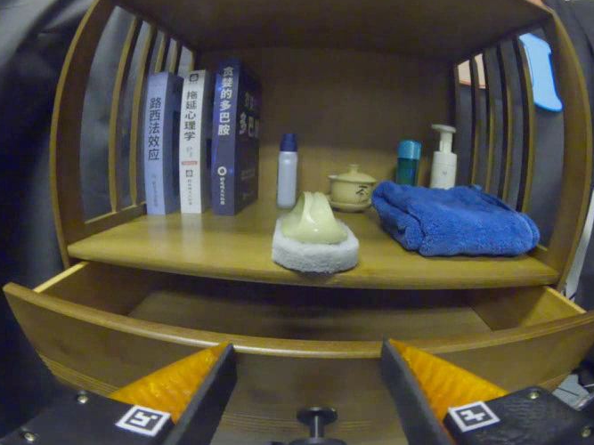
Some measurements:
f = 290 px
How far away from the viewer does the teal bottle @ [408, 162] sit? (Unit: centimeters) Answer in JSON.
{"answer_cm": 45.4}
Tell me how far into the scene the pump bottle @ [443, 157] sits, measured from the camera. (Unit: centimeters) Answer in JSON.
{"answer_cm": 45.1}
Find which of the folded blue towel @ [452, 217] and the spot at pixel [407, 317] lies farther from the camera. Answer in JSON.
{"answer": "spot at pixel [407, 317]"}
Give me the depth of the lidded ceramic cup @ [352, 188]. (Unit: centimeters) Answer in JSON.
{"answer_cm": 45.0}
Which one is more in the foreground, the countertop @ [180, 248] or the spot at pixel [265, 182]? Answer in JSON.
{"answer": "countertop @ [180, 248]"}
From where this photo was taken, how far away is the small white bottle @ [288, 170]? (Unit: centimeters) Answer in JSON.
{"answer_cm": 46.1}
